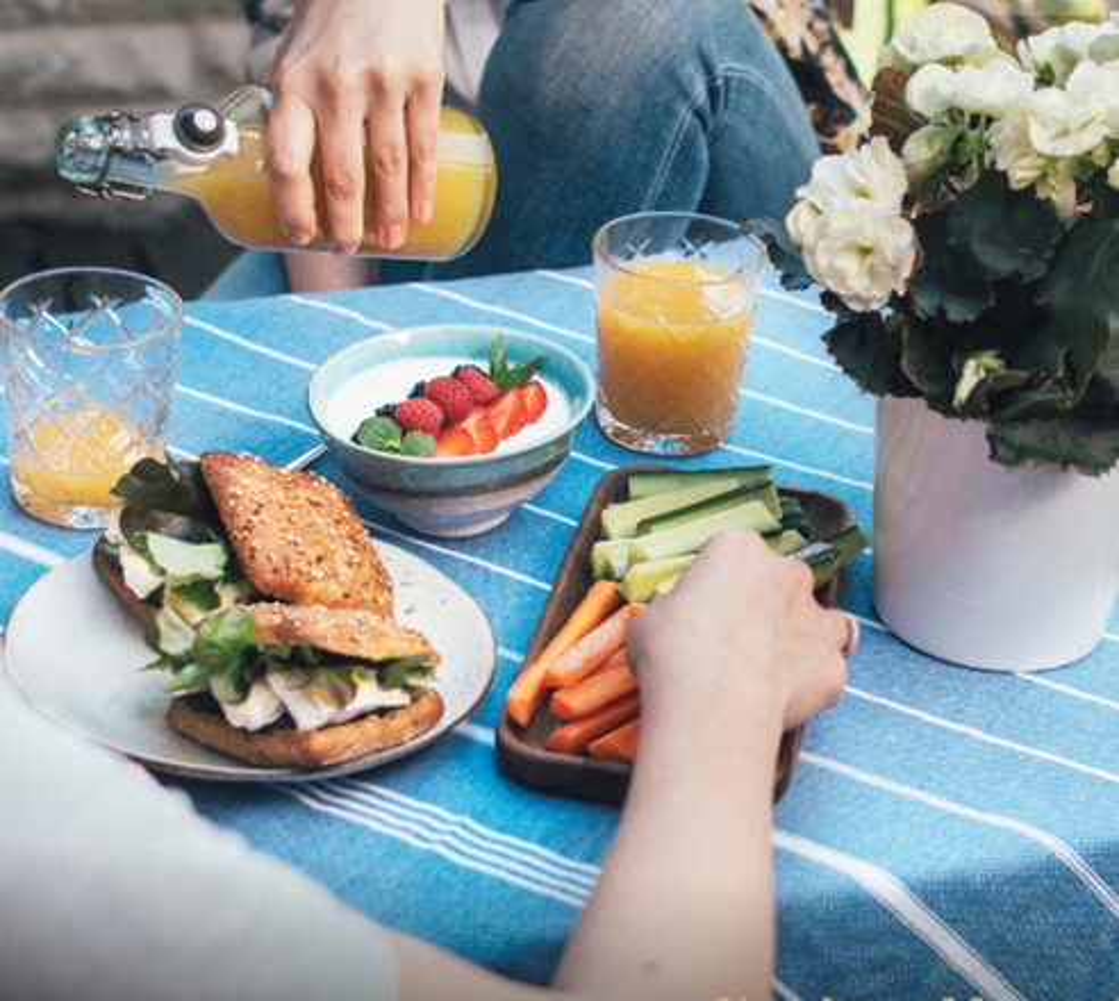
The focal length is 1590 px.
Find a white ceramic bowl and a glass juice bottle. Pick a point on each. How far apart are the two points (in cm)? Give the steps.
White ceramic bowl: at (449, 478), depth ~ 79.9 cm
Glass juice bottle: at (242, 174), depth ~ 86.4 cm
Offset in the image plane ~ 20.3 cm
Depth offset = 86.4 - 79.9 = 6.5 cm
Total distance = sqrt(offset in the image plane**2 + depth offset**2) = sqrt(20.3**2 + 6.5**2) = 21.3 cm
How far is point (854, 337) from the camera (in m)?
0.723
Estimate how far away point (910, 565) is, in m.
0.769
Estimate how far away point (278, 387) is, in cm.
97.6
